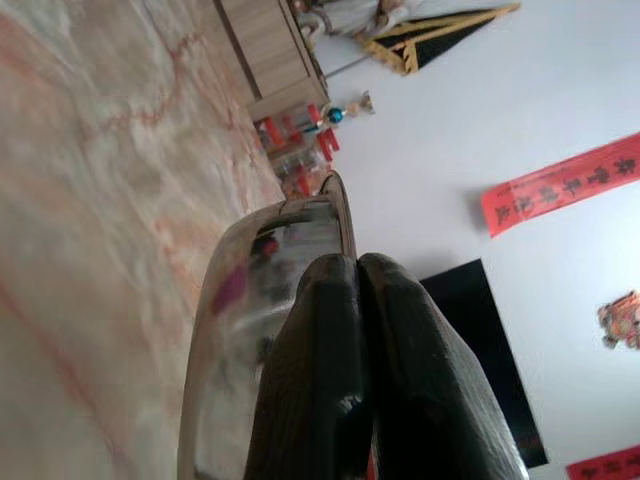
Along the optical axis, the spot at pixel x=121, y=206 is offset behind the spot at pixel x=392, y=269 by 21.8 centimetres.
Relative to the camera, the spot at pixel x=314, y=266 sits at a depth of 8.6 centimetres.
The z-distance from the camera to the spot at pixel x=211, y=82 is 68.3 centimetres.
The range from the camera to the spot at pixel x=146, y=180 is 35.3 centimetres.
